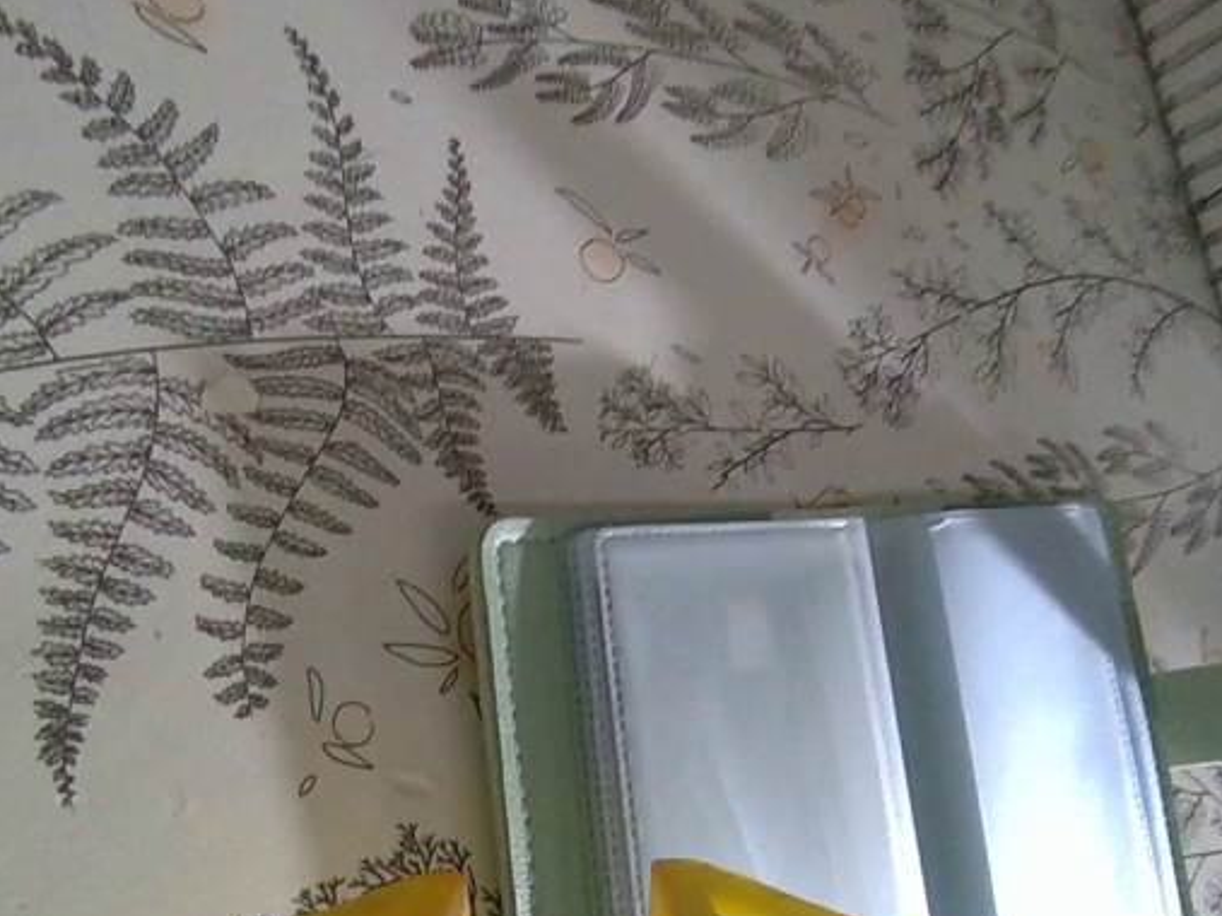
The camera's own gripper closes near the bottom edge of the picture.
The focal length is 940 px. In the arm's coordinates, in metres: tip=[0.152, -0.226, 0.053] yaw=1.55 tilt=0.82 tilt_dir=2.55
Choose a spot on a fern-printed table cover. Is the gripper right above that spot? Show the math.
Fern-printed table cover: at (184, 302)
Where the gripper would land: (416, 875)
Offset right in the picture ≈ -0.035 m
Offset up in the picture ≈ 0.075 m
Picture right, in the arm's axes = (cos(yaw), sin(yaw)) = (cos(1.55), sin(1.55)) = (0.021, 1.000)
Picture up, in the arm's axes = (-sin(yaw), cos(yaw)) = (-1.000, 0.021)
Move = offset right × picture right + offset up × picture up = -0.035 × (0.021, 1.000) + 0.075 × (-1.000, 0.021) = (-0.076, -0.033) m
Goal = tip + move = (0.152, -0.226) + (-0.076, -0.033) = (0.076, -0.259) m
Length of the move = √((-0.076)² + (-0.033)²) = 0.083 m
Lined up (within 0.02 m)? 0.083 ≥ 0.02, so no
